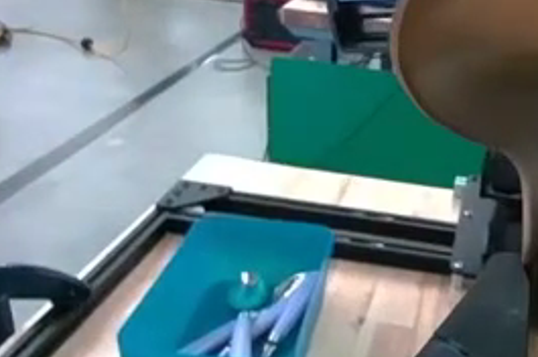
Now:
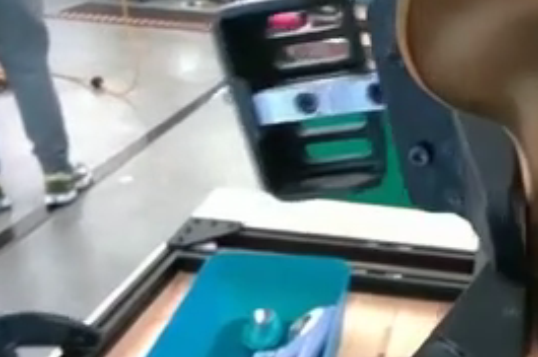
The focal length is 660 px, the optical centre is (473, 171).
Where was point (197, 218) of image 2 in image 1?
[187, 181]
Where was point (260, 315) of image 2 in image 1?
[246, 277]
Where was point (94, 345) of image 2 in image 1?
[84, 300]
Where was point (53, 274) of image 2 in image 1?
[42, 232]
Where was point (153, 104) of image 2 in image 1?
[143, 68]
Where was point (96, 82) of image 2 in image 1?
[86, 43]
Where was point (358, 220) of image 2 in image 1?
[342, 188]
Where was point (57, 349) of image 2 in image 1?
[48, 302]
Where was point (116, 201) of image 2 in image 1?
[106, 163]
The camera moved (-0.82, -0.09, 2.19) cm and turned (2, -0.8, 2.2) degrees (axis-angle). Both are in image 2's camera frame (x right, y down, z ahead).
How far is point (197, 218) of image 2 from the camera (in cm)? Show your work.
Match in image 1: (187, 181)
Lens distortion: small
Corrected for the turn = (187, 181) rotated by (-2, 0.8, -2.2) degrees = (199, 215)
Parallax in y = 215 − 218 = -3 px, too small to triangulate
Depth by eye ≈ 74.2 cm
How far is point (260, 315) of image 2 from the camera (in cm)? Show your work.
Match in image 1: (246, 277)
Lens distortion: small
Corrected for the turn = (246, 277) rotated by (-2, 0.8, -2.2) degrees = (260, 309)
Parallax in y = 309 − 315 = -6 px, too small to triangulate
Depth by eye ≈ 59.7 cm
